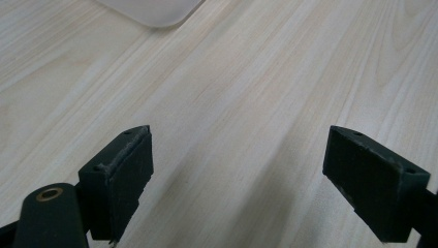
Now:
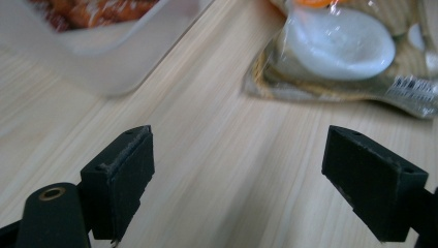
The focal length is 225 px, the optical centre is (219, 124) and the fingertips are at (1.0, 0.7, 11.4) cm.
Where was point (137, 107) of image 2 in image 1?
[181, 42]
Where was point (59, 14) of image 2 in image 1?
out of view
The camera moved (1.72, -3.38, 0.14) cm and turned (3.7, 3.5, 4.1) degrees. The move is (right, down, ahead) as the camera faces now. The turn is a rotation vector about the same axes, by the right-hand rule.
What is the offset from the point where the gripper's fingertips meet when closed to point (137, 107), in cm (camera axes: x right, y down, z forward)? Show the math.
Same point in image 1: (181, 42)
Lens distortion: small
Corrected for the turn = (181, 42) rotated by (-3.7, -3.5, -4.1) degrees = (162, 61)
Shift in y = 61 − 107 = -46 px
Pixels from centre = 61 − 124 = -63 px
Depth = (focal length × move down − pixels from centre × move ahead) / shift = (225 × (-3.38) − (-63) × 0.14) / (-46) = (-760.5 − (-8.82)) / (-46) = -751.68 / (-46) = 16.3 cm
Right of the camera = (x − centre x) × depth / focal length = (137 − 219) × 16.3 / 225 = -5.9 cm
Down from the camera = (y − centre y) × depth / focal length = (107 − 124) × 16.3 / 225 = -1.2 cm
Offset = (right, down, depth) − fingertips = (-5.9, -1.2, 16.3) − (1.0, 0.7, 11.4) = (-6.9, -1.9, 4.9) cm
If I closed now, would that point be between the fingertips? no
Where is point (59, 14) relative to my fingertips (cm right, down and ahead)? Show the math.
Same point in image 1: out of view, so can't triangulate
Depth ≈ 17.0 cm
Right of the camera = (x − centre x) × depth / focal length = (59 − 219) × 17.0 / 225 = -12.1 cm
Down from the camera = (y − centre y) × depth / focal length = (14 − 124) × 17.0 / 225 = -8.3 cm
Offset = (right, down, depth) − fingertips = (-12.1, -8.3, 17.0) − (1.0, 0.7, 11.4) = (-13.1, -9.0, 5.6) cm
If I closed now, would that point be between the fingertips? no
